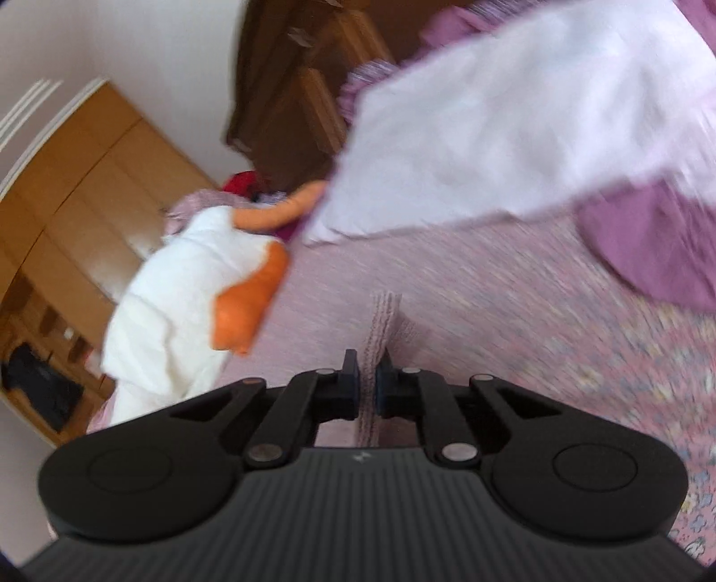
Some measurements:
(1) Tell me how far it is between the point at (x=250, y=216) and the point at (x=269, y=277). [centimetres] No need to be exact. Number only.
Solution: 24
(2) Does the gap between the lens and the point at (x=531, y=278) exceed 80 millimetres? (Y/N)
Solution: Y.
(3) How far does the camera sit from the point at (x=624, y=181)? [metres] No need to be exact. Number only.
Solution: 0.14
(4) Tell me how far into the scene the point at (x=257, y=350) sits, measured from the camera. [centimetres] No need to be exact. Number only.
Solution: 45
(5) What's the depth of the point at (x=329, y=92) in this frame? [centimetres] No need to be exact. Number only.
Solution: 81
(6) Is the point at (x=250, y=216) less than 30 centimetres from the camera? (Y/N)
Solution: N.
